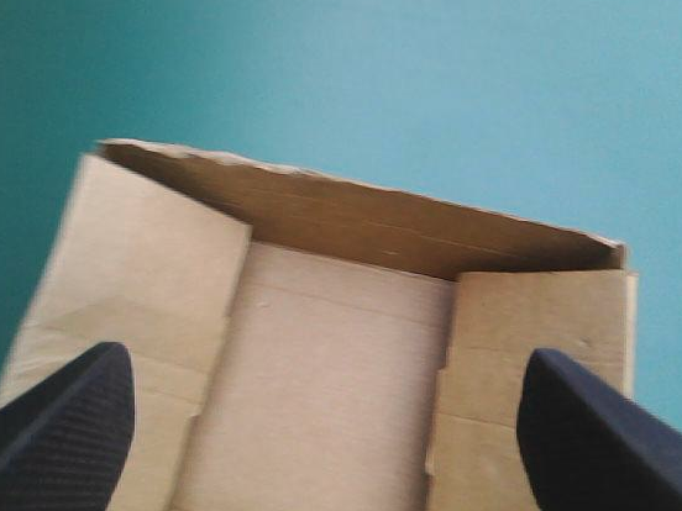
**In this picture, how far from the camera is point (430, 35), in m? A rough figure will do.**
0.46 m.

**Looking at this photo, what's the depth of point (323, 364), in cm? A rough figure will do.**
39 cm.

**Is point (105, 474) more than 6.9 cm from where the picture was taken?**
Yes.

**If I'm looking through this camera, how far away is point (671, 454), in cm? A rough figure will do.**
9 cm.

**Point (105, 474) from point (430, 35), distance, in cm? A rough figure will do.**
43 cm.

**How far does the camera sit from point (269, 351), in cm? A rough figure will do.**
39 cm.

